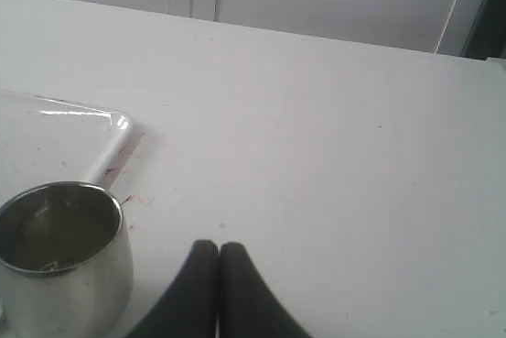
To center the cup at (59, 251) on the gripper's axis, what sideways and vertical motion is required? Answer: 0.100 m left / 0.090 m down
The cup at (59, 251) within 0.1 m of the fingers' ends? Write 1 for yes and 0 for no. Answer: 0
